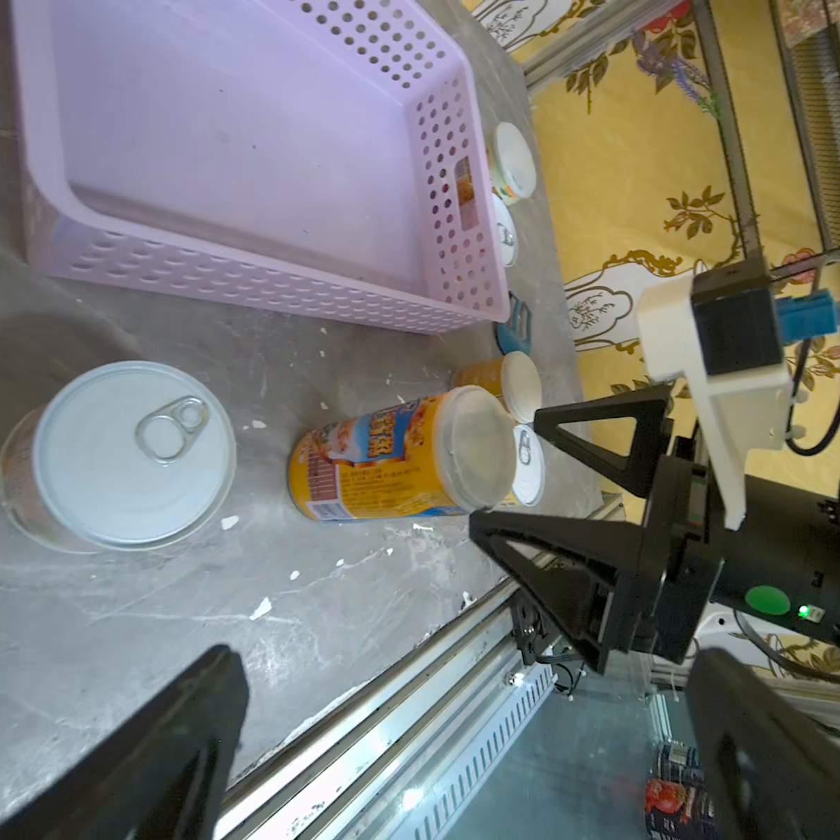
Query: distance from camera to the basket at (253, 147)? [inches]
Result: ~13.3 in
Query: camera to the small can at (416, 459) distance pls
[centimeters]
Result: ~25.2 cm
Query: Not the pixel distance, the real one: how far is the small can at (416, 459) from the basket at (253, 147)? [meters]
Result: ~0.253 m
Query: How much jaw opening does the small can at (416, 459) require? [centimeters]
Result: ~6.0 cm
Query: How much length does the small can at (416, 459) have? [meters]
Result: ~0.152 m
